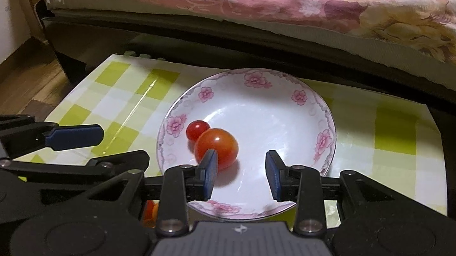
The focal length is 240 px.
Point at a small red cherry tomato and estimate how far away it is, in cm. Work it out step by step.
Location: (197, 129)
Endpoints: (187, 138), (204, 121)
Size in the image = √((204 − 187)² + (138 − 121)²) = 24 px
Physical size ≈ 2.5 cm
Depth = focal length × physical size ÷ size in the image = 240 × 2.5 ÷ 24 = 25.0 cm
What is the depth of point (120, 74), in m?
0.36
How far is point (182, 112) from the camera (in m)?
0.26
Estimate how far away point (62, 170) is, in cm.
8.8
